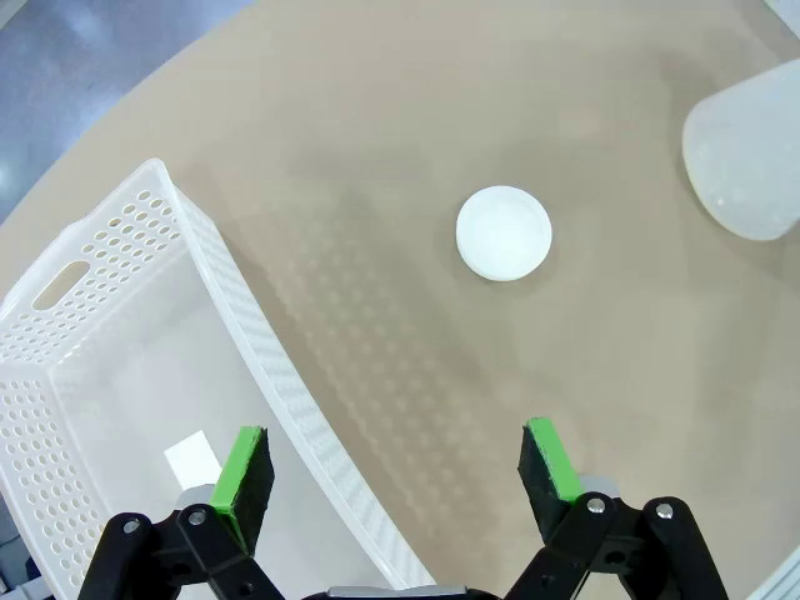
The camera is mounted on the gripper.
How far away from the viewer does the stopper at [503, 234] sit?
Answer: around 24.7 centimetres
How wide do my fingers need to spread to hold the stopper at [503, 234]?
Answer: around 5.5 centimetres
